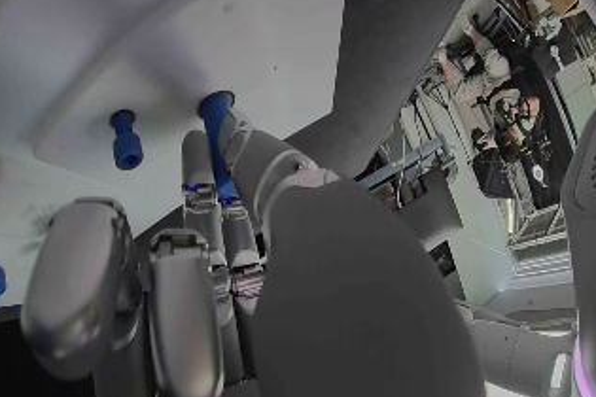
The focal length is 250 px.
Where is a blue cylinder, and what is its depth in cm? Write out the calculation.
Pixel: (127, 148)
Opposite edges: (123, 110), (129, 168)
Apparent size = sqrt((129 - 123)**2 + (168 - 110)**2) = 58 px
True size ~ 2.3 cm
Depth = focal length * true size / apparent size = 250 * 2.3 / 58 = 9.9 cm
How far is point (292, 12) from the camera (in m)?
0.11
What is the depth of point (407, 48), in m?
0.19
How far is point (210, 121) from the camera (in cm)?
12.3
